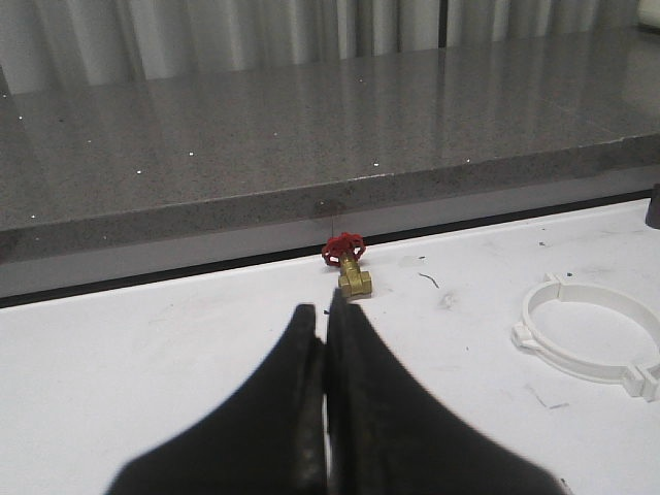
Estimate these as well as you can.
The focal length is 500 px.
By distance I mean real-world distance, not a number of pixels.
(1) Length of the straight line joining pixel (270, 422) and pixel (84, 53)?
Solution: 116.4 centimetres.
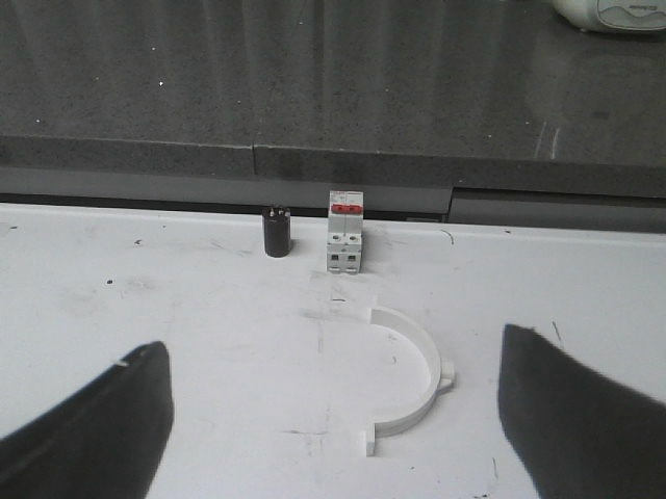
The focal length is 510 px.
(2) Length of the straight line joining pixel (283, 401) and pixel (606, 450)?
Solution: 36.8 centimetres.
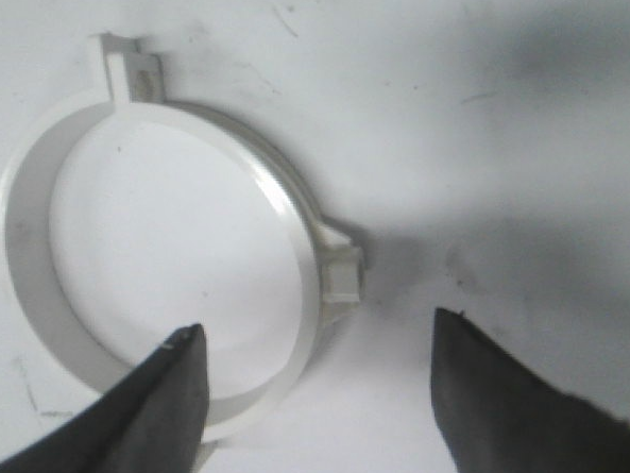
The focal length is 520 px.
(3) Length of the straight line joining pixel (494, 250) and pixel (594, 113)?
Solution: 4.9 centimetres.
